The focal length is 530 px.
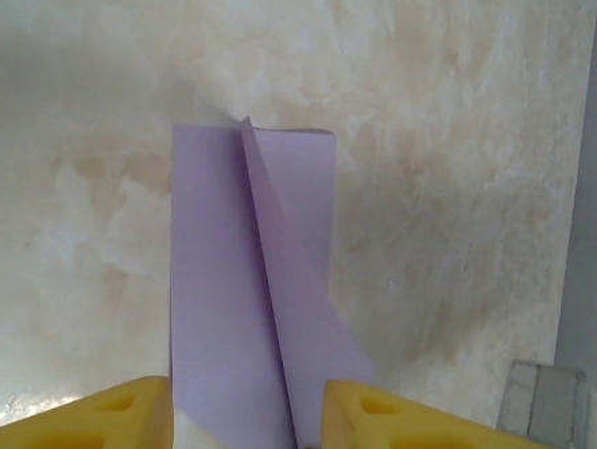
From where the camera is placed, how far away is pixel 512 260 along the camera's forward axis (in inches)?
19.67

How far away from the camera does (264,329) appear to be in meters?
0.232

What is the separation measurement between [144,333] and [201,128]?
7.5cm

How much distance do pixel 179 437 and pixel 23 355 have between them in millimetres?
77

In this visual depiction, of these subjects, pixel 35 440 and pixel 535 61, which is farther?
pixel 535 61

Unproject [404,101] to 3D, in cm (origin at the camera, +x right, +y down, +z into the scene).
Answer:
(6.0, -7.0, 30.7)

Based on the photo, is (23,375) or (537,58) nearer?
(23,375)

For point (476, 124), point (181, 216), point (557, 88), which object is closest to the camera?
point (181, 216)

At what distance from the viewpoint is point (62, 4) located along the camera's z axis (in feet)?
0.467

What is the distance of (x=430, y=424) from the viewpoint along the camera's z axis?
0.250 ft

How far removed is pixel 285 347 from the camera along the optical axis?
0.235 meters

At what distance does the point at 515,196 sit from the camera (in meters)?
0.484

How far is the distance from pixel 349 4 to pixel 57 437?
23.4 cm

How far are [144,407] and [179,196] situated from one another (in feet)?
0.382

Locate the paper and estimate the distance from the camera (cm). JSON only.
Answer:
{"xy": [225, 289], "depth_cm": 21.0}

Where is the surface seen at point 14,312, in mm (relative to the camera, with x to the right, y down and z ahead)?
(-81, 25, 143)

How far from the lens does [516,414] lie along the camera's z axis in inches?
7.06

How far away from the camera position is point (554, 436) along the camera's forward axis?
0.171 m
